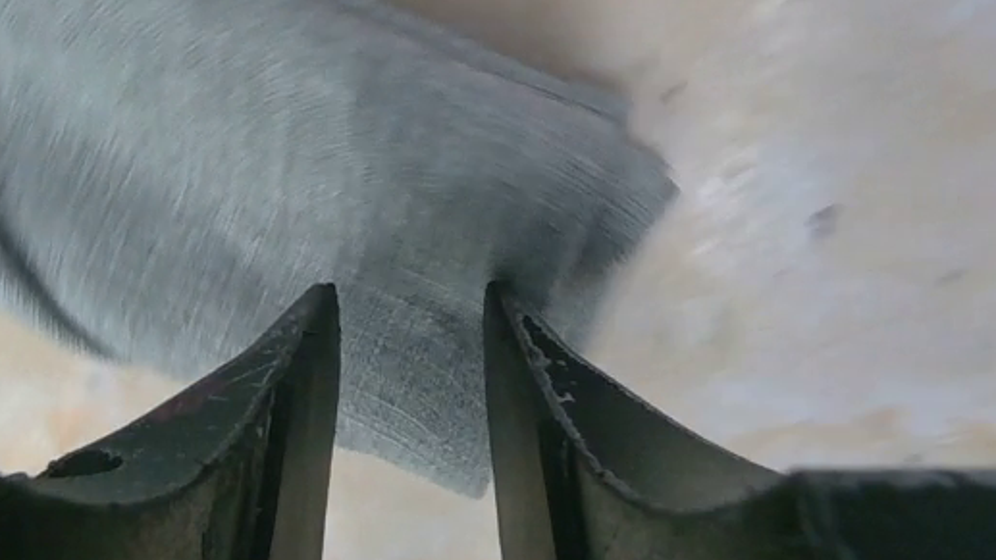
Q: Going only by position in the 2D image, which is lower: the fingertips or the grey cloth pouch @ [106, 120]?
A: The fingertips.
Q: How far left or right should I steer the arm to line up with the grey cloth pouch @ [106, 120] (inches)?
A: 2.2 in to the left.
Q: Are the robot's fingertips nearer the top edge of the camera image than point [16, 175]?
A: No.
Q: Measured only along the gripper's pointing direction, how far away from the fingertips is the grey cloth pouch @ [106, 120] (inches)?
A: 1.1 in.
